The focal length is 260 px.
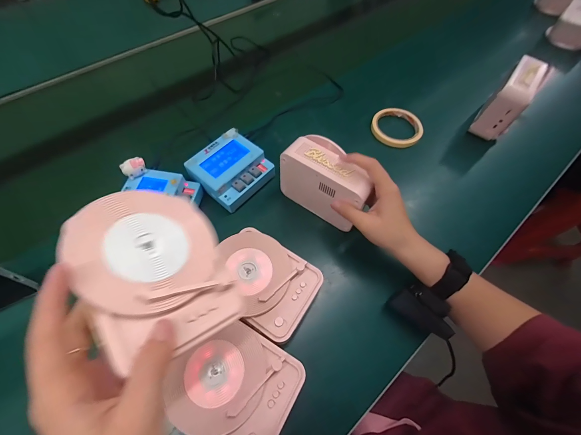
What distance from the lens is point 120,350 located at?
0.529 feet

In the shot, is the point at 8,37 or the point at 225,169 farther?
the point at 8,37

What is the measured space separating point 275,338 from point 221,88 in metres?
0.516

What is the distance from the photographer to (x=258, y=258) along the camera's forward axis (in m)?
0.319

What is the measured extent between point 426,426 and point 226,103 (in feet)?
2.084

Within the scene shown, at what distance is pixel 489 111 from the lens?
0.448m

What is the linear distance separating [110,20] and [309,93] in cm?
68.7

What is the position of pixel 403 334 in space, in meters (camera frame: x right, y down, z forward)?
(0.146, 0.151, 0.335)

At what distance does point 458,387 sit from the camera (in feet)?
1.500

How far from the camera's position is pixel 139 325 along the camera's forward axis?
6.81 inches

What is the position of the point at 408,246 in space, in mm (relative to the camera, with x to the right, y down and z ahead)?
(140, 35, 307)

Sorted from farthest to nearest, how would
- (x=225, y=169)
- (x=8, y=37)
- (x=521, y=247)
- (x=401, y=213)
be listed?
(x=521, y=247) → (x=8, y=37) → (x=225, y=169) → (x=401, y=213)

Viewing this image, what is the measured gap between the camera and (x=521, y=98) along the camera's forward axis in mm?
407

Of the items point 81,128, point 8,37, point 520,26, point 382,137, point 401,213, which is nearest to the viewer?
point 401,213

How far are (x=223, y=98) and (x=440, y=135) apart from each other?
494 millimetres

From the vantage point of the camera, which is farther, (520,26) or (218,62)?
(520,26)

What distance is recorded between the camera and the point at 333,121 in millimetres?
498

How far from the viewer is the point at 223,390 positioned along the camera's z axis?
0.252 metres

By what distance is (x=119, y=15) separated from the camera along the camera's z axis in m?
0.761

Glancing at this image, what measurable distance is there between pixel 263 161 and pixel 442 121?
517mm

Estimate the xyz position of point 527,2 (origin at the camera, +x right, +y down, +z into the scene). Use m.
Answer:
(0.700, -0.634, 0.764)

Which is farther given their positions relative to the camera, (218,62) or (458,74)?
(458,74)

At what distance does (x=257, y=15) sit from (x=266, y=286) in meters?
0.816
